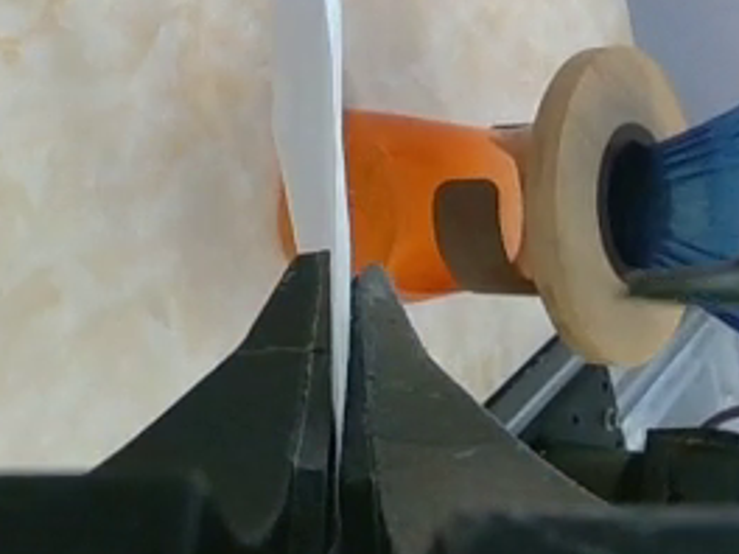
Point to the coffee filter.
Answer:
[306,79]

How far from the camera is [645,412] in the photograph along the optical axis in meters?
0.74

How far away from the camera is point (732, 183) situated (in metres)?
0.36

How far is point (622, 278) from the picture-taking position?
403 millimetres

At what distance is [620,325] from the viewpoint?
402 mm

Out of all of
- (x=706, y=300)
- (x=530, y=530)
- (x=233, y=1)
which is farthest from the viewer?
(x=233, y=1)

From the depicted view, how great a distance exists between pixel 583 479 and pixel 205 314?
244 millimetres

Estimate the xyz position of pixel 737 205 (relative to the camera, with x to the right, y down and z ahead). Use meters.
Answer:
(0.121, -0.024, 0.363)

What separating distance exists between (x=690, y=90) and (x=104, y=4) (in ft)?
1.71

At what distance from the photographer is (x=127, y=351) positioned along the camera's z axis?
1.332ft

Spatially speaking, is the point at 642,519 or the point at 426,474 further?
the point at 426,474

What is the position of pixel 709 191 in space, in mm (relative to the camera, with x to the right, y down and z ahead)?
(115, -29, 373)

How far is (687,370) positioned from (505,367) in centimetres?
23.4

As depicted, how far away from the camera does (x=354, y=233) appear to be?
0.45 meters

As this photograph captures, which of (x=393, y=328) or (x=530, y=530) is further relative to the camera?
(x=393, y=328)

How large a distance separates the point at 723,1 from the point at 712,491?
1.249 ft

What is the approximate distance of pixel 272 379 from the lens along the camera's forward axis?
101mm

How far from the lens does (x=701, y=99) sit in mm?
791
